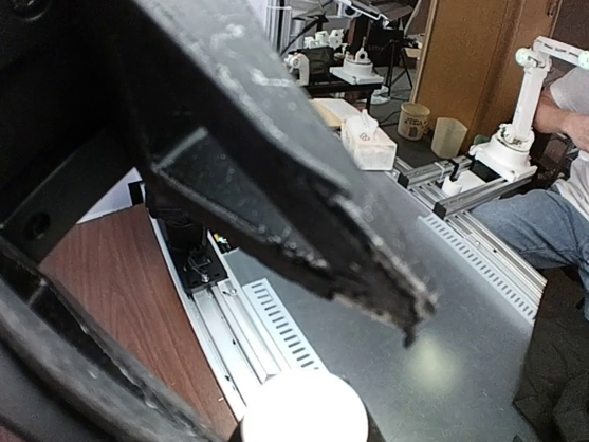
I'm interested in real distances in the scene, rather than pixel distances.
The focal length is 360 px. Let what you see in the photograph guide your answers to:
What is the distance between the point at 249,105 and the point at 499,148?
0.947 meters

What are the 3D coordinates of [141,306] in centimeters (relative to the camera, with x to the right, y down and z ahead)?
(-22.1, 12.1, 47.1)

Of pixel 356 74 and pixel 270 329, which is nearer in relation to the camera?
pixel 270 329

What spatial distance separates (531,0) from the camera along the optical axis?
1.683 meters

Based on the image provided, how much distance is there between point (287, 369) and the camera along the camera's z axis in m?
0.415

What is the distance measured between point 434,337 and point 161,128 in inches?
19.34

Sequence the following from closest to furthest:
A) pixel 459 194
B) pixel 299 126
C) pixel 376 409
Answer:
1. pixel 299 126
2. pixel 376 409
3. pixel 459 194

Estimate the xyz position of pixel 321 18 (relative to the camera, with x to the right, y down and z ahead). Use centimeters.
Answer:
(5.5, -42.0, 65.7)

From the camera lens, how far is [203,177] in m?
0.069

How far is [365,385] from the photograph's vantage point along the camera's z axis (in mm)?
403

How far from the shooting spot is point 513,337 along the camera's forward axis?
1.506ft

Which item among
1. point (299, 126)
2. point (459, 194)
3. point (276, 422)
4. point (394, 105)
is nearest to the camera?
point (299, 126)

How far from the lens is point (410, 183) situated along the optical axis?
0.736 metres

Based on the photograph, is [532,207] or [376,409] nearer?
[376,409]

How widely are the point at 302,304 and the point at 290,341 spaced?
2.53 inches

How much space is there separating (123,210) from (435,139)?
2453mm

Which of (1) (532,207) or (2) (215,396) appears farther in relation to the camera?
(1) (532,207)

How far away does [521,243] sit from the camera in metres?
0.724

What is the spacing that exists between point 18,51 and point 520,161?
988 millimetres

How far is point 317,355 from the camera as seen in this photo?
0.433 meters

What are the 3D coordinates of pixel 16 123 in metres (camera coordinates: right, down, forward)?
(-0.053, -0.019, 0.052)

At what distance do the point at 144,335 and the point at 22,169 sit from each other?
0.435 m

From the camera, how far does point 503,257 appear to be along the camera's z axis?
0.600 m
